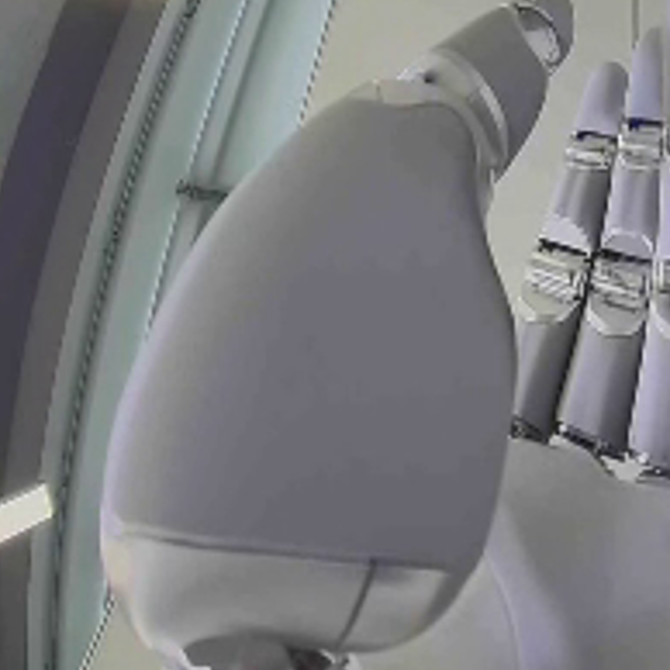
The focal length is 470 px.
> Report the depth difference of the surface at (274, 60) with respect to the surface at (319, 70). Use m. Digits only.
0.53
